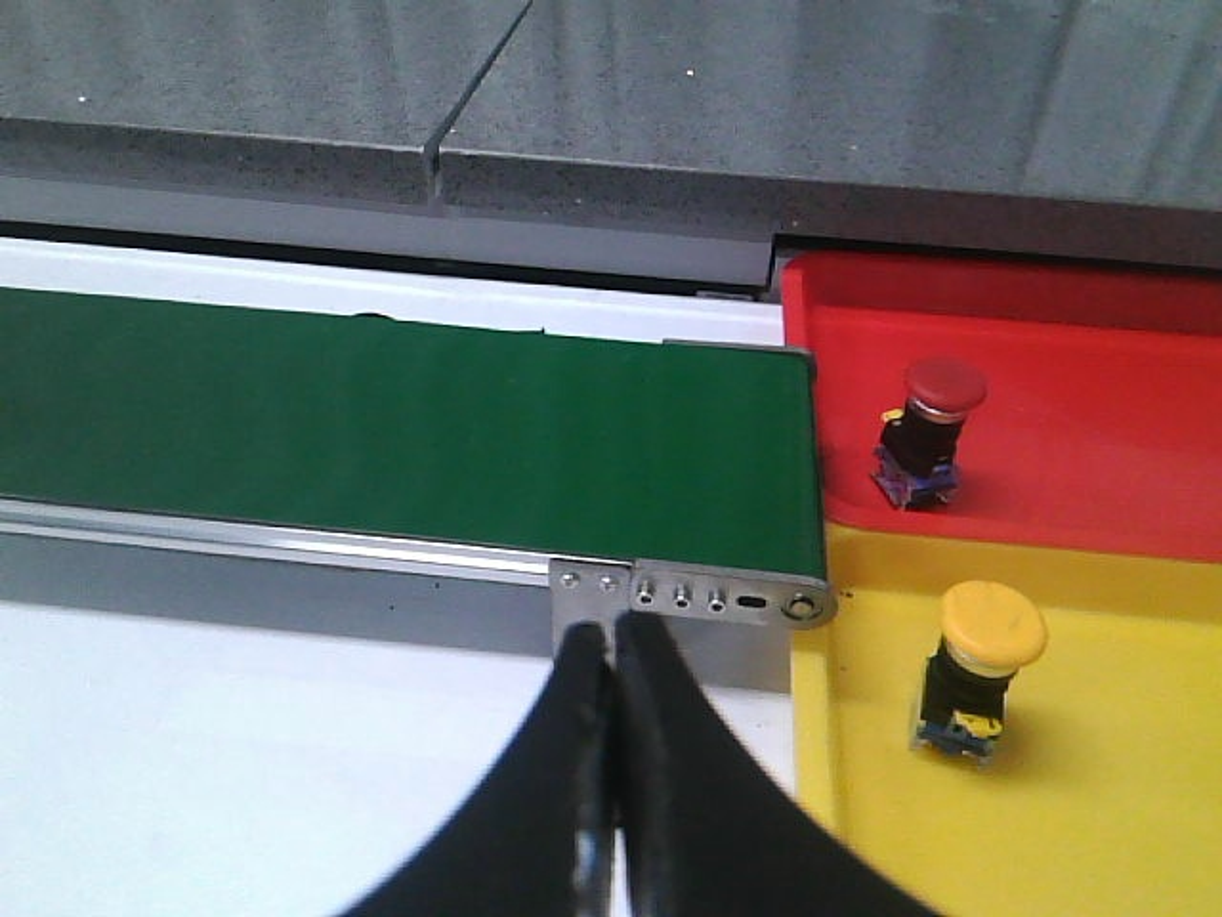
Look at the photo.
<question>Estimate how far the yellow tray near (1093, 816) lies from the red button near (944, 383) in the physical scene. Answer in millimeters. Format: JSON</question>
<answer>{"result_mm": 191}</answer>
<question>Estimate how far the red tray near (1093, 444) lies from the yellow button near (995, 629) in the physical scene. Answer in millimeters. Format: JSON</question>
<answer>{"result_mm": 238}</answer>
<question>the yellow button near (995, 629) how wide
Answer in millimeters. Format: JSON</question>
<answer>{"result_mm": 35}</answer>
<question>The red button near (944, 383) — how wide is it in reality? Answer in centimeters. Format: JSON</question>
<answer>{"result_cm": 3.6}</answer>
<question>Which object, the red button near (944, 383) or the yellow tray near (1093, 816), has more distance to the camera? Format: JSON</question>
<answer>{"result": "red button"}</answer>
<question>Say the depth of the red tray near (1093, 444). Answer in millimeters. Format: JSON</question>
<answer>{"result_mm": 528}</answer>
